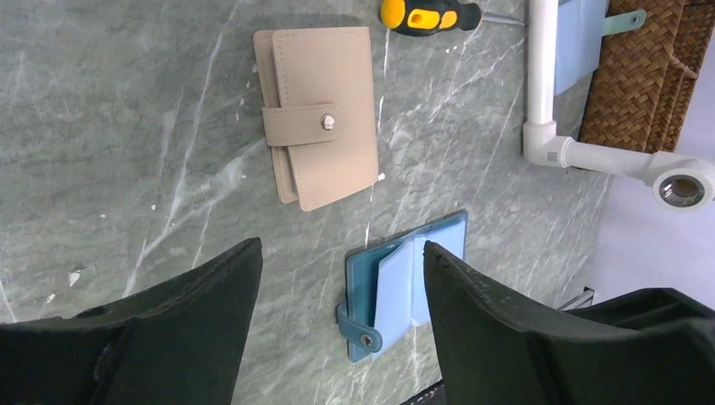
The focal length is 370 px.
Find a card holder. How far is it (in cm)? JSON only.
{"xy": [314, 62], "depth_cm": 21.1}
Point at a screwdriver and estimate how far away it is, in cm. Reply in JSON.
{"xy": [416, 17], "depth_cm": 24.0}
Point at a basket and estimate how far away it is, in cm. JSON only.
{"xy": [651, 56], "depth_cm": 44.5}
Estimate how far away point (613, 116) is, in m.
0.482
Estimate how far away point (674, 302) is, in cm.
24.6
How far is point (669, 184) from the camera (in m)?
0.303
